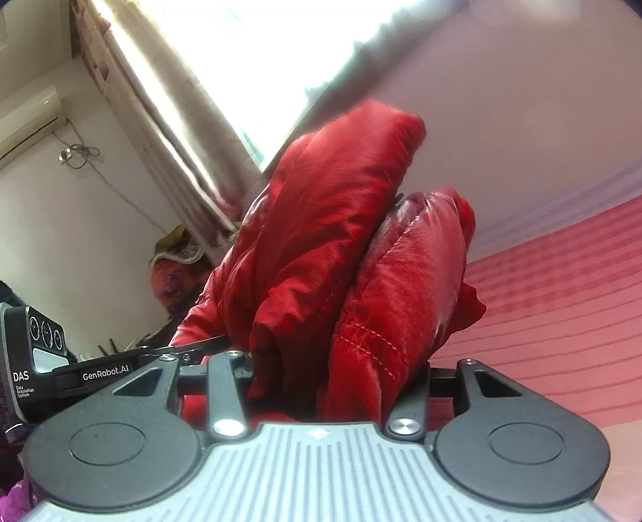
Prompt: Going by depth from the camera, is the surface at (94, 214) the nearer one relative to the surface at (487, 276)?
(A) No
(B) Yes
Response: A

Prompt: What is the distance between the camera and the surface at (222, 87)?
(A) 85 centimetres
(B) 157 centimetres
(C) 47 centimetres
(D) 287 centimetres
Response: A

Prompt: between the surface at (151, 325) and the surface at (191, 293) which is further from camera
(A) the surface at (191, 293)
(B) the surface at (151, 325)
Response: B

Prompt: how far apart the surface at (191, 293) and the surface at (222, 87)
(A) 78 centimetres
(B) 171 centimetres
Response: A

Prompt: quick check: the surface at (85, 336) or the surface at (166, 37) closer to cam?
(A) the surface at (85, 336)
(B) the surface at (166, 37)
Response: B

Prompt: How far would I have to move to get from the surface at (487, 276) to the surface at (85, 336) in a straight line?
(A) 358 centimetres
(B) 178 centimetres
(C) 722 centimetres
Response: B

